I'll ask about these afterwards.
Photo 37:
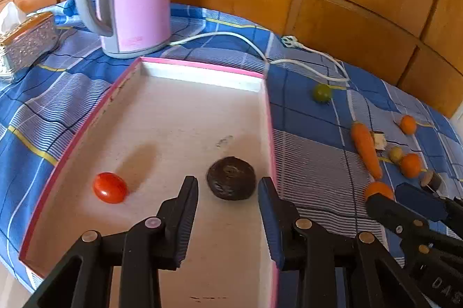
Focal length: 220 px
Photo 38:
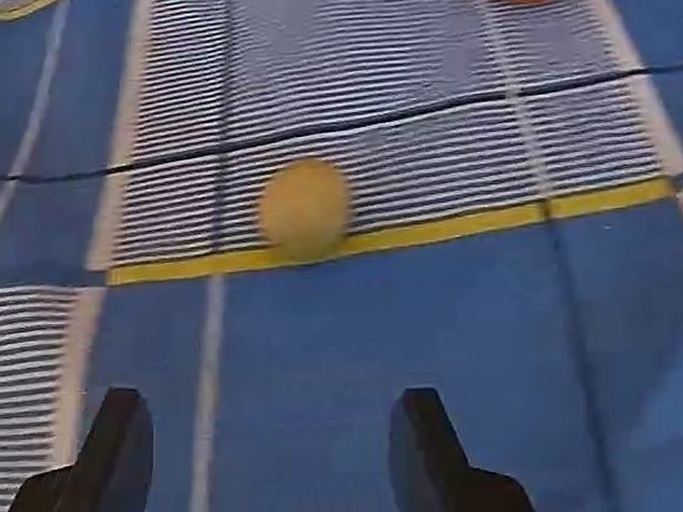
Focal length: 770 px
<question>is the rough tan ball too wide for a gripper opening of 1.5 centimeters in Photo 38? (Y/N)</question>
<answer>Y</answer>
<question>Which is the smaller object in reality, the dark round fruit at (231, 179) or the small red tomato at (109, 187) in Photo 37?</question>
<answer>The small red tomato</answer>
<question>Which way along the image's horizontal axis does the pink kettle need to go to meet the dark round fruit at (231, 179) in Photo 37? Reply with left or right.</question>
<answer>Right</answer>
